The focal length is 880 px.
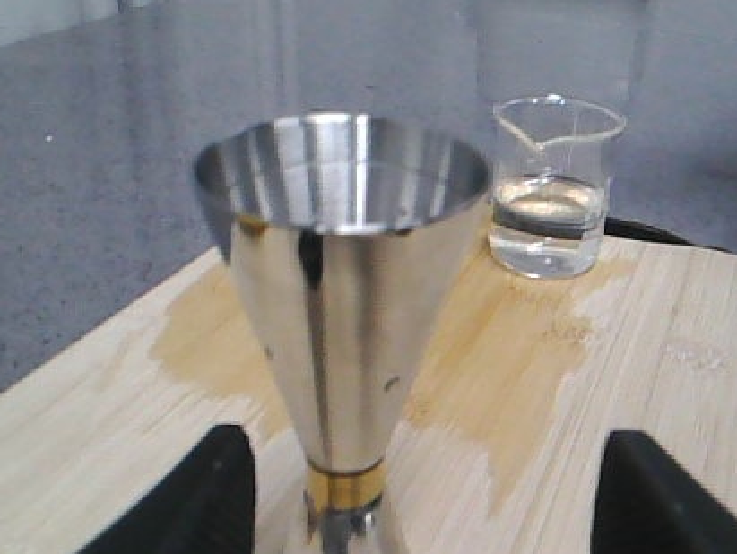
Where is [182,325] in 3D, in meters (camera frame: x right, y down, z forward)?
(-0.064, 0.016, 0.311)

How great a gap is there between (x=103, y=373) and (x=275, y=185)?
0.16 metres

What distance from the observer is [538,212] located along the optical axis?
33.3cm

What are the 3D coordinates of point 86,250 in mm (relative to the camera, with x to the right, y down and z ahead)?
(-122, -12, 396)

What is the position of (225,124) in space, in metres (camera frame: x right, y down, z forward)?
(-0.086, -0.092, 0.534)

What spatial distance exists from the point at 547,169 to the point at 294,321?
8.29 inches

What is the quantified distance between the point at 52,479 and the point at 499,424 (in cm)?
12.4

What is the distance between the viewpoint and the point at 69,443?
0.26 m

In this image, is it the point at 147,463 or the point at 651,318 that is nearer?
the point at 147,463

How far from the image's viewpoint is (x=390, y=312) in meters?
0.13

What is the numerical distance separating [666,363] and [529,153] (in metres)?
0.09

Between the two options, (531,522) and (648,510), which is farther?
(531,522)

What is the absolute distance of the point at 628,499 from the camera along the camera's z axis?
4.08 inches

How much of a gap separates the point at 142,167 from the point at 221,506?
0.40 m

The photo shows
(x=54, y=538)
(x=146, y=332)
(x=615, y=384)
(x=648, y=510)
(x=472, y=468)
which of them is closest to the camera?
(x=648, y=510)

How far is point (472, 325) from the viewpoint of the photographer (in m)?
0.31

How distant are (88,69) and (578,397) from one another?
0.47m

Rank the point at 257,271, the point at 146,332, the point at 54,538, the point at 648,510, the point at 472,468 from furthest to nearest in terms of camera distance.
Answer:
1. the point at 146,332
2. the point at 472,468
3. the point at 54,538
4. the point at 257,271
5. the point at 648,510

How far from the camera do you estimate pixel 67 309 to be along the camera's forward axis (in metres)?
0.35

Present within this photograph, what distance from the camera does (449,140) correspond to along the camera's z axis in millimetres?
148

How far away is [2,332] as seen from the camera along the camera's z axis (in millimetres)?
339

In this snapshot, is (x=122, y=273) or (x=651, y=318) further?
(x=122, y=273)

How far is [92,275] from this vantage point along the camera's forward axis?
37.6cm
